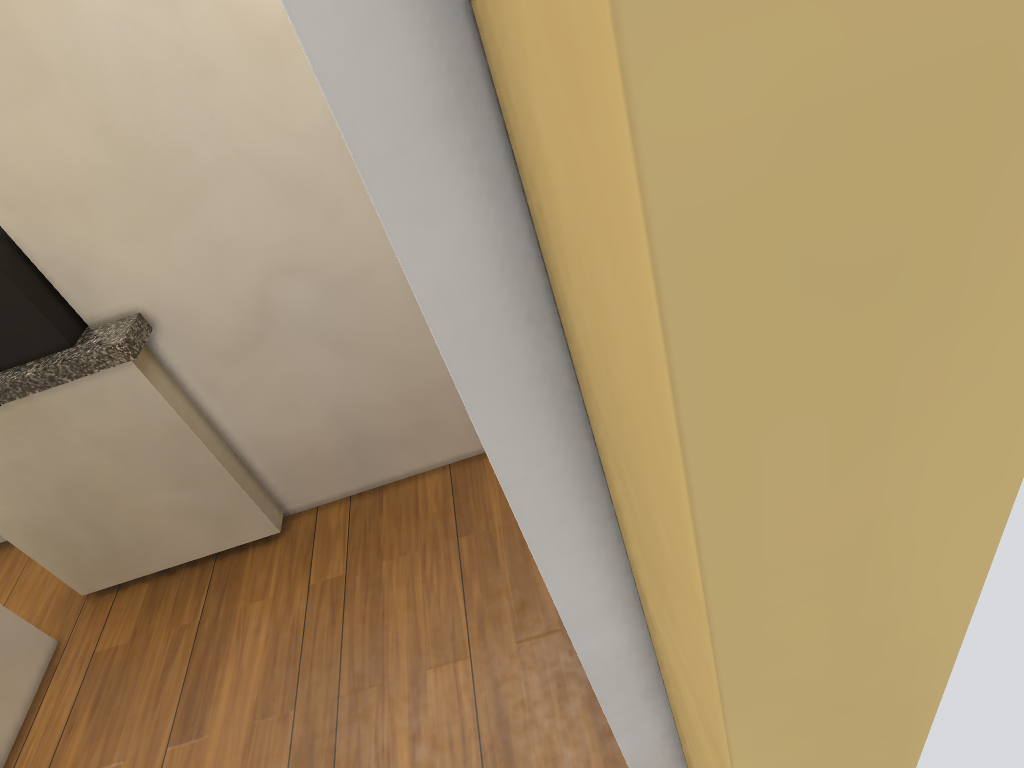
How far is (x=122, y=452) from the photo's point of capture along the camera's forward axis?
1.922m

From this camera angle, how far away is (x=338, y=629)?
1.910m

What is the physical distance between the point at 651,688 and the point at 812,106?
0.967 metres

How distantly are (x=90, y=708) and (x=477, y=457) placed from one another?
1.439 metres

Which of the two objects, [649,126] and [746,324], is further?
[746,324]

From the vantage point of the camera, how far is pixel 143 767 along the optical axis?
175.1 cm

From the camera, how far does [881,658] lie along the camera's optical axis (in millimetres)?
247

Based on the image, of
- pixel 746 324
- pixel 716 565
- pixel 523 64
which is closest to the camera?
pixel 746 324

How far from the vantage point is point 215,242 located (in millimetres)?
1672

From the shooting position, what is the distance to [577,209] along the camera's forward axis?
7.83 inches

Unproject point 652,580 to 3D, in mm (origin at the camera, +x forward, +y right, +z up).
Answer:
(424, 95, -133)

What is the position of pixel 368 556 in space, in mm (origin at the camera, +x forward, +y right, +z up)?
(2090, -479, -576)

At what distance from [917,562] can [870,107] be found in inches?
6.33

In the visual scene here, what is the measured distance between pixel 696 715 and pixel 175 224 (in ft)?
5.539

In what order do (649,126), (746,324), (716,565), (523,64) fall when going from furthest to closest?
(523,64) → (716,565) → (746,324) → (649,126)

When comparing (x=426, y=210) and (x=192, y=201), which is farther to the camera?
(x=192, y=201)

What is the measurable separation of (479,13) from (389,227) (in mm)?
151

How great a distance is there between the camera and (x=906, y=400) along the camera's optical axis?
15.6cm

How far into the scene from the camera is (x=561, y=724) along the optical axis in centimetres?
152.8

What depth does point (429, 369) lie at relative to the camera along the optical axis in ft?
6.673

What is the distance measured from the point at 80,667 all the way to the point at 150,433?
0.882m

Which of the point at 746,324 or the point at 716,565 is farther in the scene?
the point at 716,565

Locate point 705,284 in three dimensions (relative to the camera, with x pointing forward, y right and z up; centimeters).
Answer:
(12.6, 3.9, 2.0)
